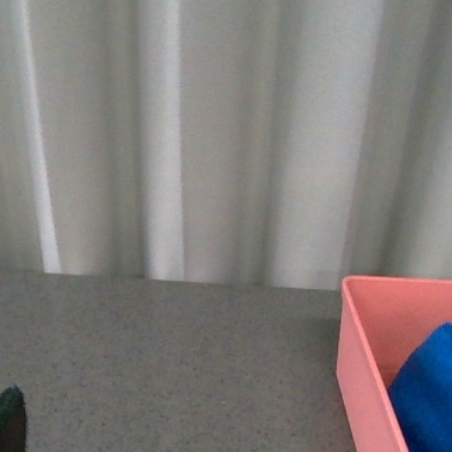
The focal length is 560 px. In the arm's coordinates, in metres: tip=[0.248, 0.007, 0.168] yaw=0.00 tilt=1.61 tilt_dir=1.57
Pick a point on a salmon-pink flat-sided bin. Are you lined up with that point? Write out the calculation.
Salmon-pink flat-sided bin: pixel (379, 435)
Going straight down, the gripper lands: below the image
Error right in the image ≈ 0.120 m
Error up in the image ≈ 0.213 m
Image right, in the arm's axes = (cos(yaw), sin(yaw)) = (cos(0.00), sin(0.00)) = (1.000, 0.000)
Image up, in the arm's axes = (-sin(yaw), cos(yaw)) = (0.000, 1.000)
Move = error right * image right + error up * image up = 0.120 * (1.000, 0.000) + 0.213 * (0.000, 1.000) = (0.120, 0.213) m
New position = tip + move = (0.248, 0.007) + (0.120, 0.213) = (0.368, 0.220) m
Distance to move = sqrt(0.120^2 + 0.213^2) = 0.244 m
Lined up (within 0.02 m)? 0.244 >= 0.02, so no
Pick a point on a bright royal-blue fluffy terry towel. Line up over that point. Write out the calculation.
Bright royal-blue fluffy terry towel: pixel (433, 393)
Going straight down, the gripper lands: below the image
Error right in the image ≈ 0.172 m
Error up in the image ≈ 0.253 m
Image right, in the arm's axes = (cos(yaw), sin(yaw)) = (cos(0.00), sin(0.00)) = (1.000, 0.000)
Image up, in the arm's axes = (-sin(yaw), cos(yaw)) = (0.000, 1.000)
Move = error right * image right + error up * image up = 0.172 * (1.000, 0.000) + 0.253 * (0.000, 1.000) = (0.172, 0.253) m
New position = tip + move = (0.248, 0.007) + (0.172, 0.253) = (0.420, 0.260) m
Distance to move = sqrt(0.172^2 + 0.253^2) = 0.306 m
Already lined up (within 0.02 m)? 0.306 >= 0.02, so no
